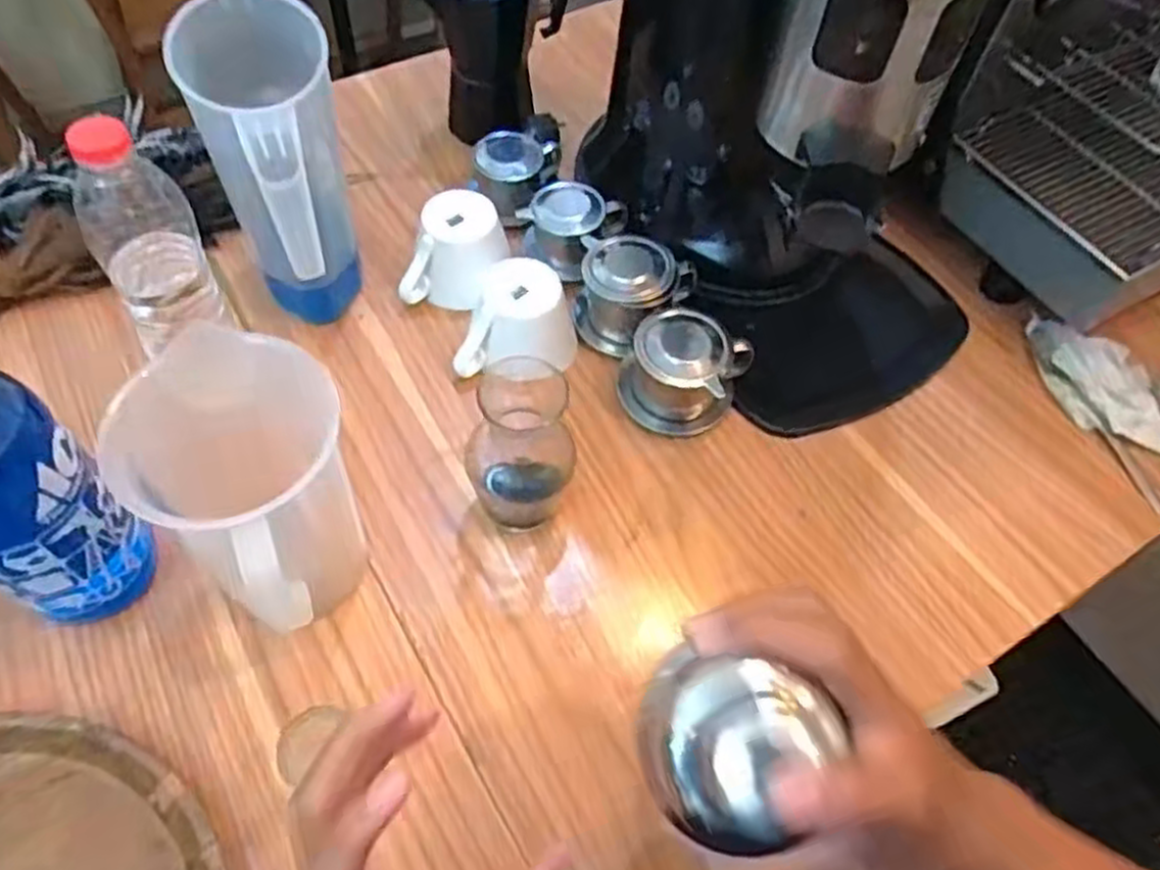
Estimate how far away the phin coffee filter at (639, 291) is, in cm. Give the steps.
Opposite edges: (578, 335), (669, 248)
True span ≈ 10.4 cm
Apparent span = √((669 − 578)² + (335 − 248)²) = 126 px
Focal length ≈ 800 px
Depth = focal length × true span ÷ apparent span = 800 × 10.4 ÷ 126 = 66.0 cm
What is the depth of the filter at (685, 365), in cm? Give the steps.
Opposite edges: (709, 316), (651, 432)
True span ≈ 10.0 cm
Apparent span = √((709 − 651)² + (432 − 316)²) = 130 px
Depth = focal length × true span ÷ apparent span = 800 × 10.0 ÷ 130 = 61.5 cm
